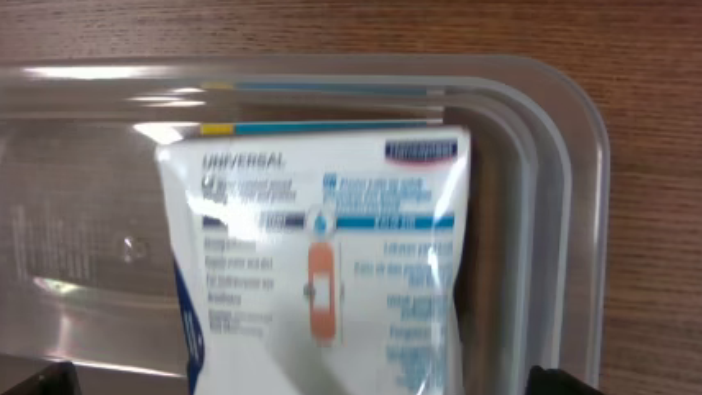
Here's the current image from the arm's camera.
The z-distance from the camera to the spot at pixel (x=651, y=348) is 19.7 cm.
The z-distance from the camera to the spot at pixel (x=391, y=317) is 13.1 cm.
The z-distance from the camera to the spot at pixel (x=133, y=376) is 23.3 cm.
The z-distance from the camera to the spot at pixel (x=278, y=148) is 13.0 cm.
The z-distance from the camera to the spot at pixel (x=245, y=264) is 13.6 cm.
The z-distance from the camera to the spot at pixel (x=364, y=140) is 12.5 cm.
